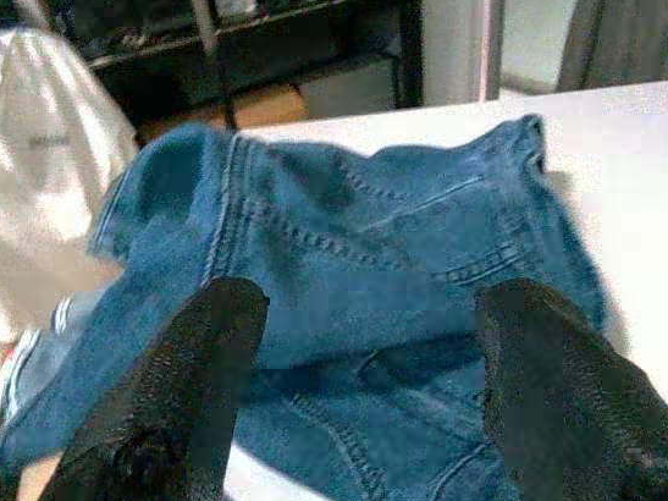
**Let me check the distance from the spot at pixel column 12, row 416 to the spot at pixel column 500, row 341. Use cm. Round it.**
approx 20 cm

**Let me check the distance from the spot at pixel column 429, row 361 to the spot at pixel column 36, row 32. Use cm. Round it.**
approx 98 cm

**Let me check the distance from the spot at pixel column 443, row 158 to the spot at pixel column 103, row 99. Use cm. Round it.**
approx 84 cm

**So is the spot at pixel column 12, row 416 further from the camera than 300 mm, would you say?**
no

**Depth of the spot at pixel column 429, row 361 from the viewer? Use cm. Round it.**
Somewhere near 22 cm.

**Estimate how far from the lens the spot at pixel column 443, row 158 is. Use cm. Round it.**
About 37 cm.

